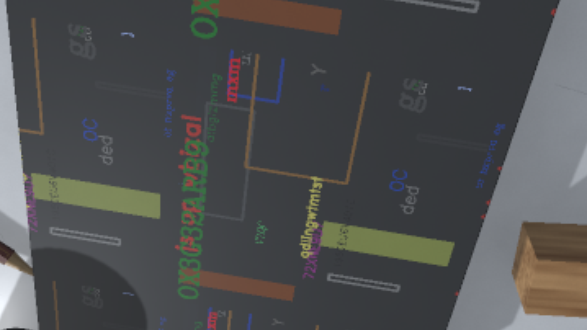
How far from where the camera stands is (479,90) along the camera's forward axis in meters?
0.225

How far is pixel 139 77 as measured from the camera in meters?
0.236

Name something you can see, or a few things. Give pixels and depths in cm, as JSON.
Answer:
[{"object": "box", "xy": [260, 134], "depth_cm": 24.2}, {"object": "cube", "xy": [560, 270], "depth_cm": 26.3}]

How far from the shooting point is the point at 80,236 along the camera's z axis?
274 millimetres

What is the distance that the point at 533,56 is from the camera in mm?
217
